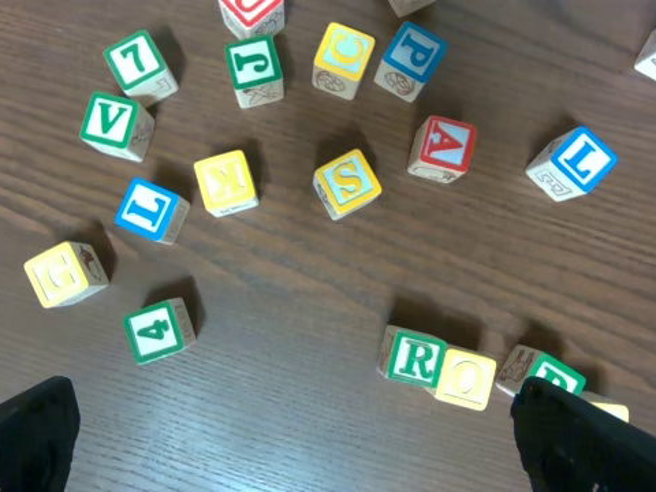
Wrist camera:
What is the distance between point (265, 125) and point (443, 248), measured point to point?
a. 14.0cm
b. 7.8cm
a
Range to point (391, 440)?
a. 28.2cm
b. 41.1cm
a
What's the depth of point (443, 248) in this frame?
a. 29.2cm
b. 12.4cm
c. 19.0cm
a
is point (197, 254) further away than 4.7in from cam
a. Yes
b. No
a
